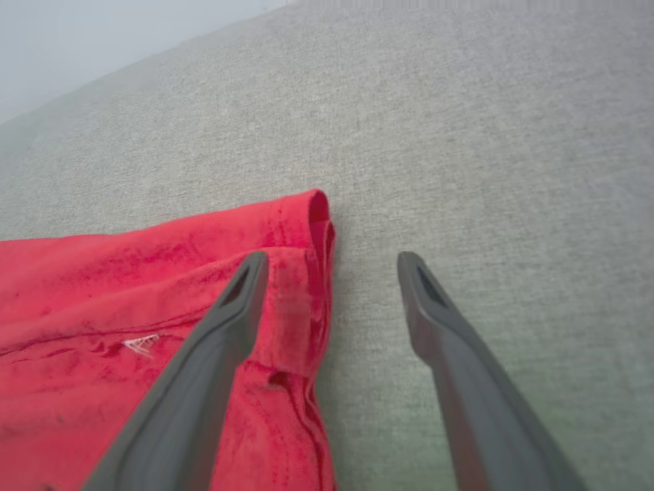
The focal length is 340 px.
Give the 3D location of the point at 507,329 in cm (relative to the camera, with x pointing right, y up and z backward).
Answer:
(6.6, -3.1, -11.9)

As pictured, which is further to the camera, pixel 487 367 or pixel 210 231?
pixel 210 231

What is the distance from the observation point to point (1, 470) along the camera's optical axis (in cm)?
14.9

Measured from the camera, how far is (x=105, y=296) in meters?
0.168

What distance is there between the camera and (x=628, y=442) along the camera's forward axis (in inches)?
3.78

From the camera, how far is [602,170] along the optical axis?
13.4 centimetres

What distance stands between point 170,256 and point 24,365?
0.098m

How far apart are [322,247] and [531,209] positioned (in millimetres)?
88

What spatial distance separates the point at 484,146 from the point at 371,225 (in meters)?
0.065

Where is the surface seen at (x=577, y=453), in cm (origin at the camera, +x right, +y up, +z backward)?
(7.8, -6.5, -9.9)

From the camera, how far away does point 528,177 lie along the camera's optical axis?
0.142m

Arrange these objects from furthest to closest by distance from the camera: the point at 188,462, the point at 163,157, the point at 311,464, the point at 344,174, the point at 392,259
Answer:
the point at 163,157, the point at 344,174, the point at 392,259, the point at 311,464, the point at 188,462

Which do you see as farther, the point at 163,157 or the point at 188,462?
the point at 163,157

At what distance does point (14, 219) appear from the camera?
25.8cm

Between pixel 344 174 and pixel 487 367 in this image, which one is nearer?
pixel 487 367

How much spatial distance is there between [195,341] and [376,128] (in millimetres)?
148

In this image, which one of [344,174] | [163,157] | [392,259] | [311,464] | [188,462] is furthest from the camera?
[163,157]

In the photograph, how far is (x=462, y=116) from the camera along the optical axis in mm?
167

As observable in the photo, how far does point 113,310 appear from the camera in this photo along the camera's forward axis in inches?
6.29

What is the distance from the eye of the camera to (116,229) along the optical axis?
208 mm

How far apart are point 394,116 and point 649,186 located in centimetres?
11.6

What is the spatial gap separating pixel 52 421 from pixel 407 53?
275mm

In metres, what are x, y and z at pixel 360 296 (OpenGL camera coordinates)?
(0.014, -0.021, -0.140)
